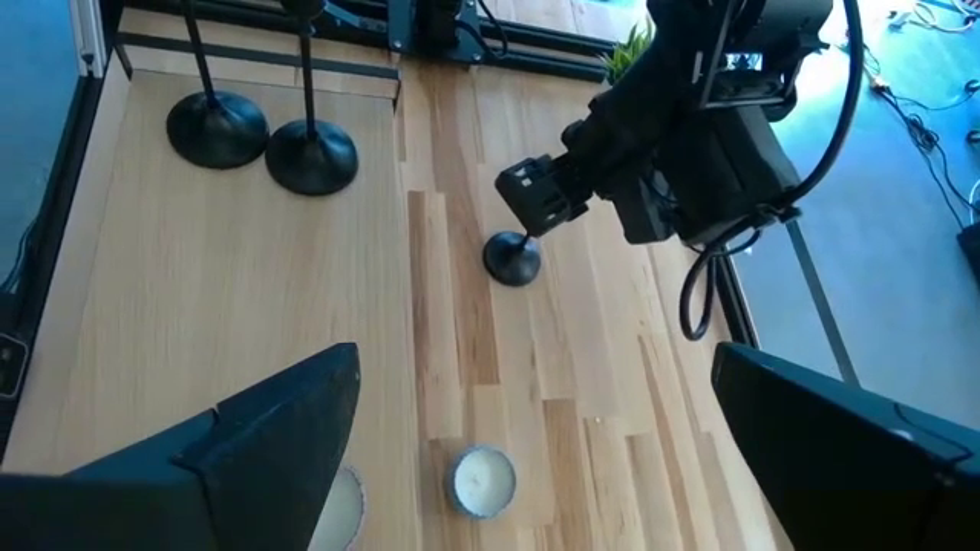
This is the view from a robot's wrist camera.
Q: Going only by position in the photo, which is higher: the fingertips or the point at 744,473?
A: the fingertips
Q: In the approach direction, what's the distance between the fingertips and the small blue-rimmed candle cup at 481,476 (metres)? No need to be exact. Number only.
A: 0.26
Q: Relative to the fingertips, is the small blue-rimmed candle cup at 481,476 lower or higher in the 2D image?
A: lower
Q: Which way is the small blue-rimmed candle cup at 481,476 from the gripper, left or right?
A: left
